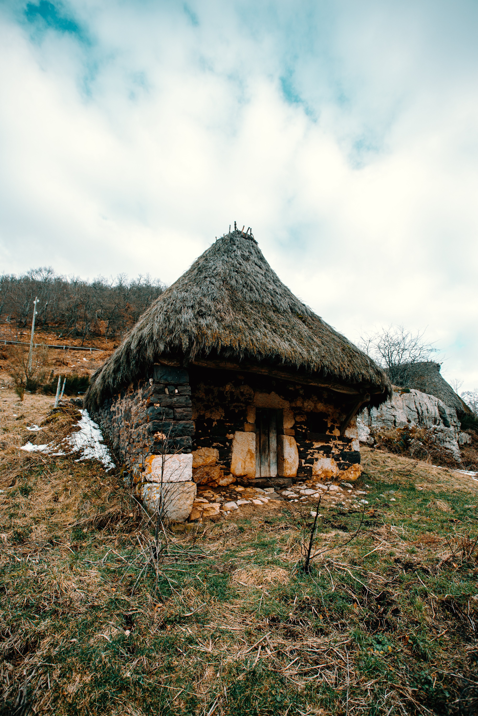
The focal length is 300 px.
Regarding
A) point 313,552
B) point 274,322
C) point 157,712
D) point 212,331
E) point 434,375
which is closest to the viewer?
point 157,712

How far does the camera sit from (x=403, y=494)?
5078 mm

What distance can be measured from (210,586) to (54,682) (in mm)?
1066

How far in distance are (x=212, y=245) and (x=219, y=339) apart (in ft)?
10.0

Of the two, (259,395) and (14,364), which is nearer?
(259,395)

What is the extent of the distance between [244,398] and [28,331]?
25.3 meters

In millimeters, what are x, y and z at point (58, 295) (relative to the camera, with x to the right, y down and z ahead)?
(-16770, -5768, 28109)

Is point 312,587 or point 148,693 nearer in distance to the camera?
point 148,693

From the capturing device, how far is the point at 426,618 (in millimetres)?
1853

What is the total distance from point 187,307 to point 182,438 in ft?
5.73

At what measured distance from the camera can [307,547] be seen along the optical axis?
111 inches

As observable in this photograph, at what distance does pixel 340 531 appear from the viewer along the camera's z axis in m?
3.30

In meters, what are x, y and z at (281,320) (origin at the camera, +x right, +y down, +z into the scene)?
(0.72, -0.64, 5.13)

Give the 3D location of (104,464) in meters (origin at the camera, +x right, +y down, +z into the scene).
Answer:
(-2.19, 1.74, 4.96)

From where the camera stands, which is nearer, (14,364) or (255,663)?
(255,663)

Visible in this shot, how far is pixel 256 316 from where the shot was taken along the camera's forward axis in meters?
4.79

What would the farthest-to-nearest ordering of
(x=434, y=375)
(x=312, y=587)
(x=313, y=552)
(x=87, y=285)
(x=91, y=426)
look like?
(x=87, y=285) → (x=434, y=375) → (x=91, y=426) → (x=313, y=552) → (x=312, y=587)

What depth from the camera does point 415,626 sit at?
70.9 inches

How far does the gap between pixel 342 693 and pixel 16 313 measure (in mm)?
31643

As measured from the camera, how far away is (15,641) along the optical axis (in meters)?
1.60

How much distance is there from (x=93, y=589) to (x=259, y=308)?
4060 millimetres

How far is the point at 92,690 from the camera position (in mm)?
1412

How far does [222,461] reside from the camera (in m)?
4.78
